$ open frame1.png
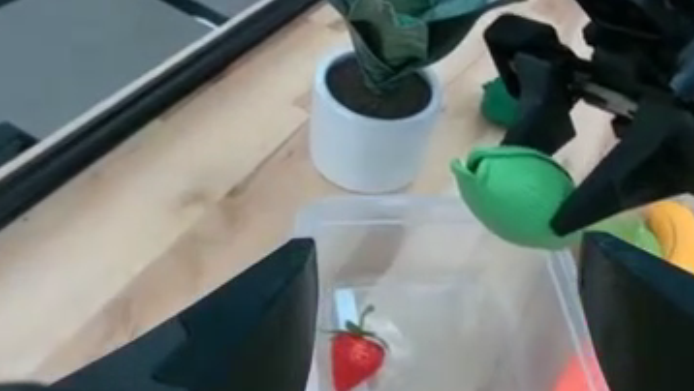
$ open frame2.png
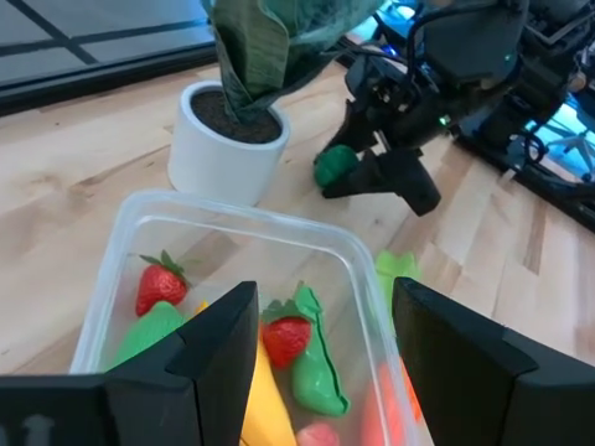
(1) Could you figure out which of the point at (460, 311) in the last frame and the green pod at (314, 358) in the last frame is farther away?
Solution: The green pod at (314, 358) in the last frame.
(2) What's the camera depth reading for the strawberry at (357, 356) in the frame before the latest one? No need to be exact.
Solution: ~380 mm.
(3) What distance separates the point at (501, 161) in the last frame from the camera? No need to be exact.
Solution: ~643 mm.
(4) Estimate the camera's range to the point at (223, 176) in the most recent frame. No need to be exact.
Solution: ~325 mm.
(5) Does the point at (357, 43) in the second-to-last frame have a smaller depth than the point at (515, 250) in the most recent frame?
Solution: Yes.
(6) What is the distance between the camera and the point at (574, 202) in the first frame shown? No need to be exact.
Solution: ~295 mm.
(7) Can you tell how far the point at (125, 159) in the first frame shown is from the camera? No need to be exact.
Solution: ~485 mm.
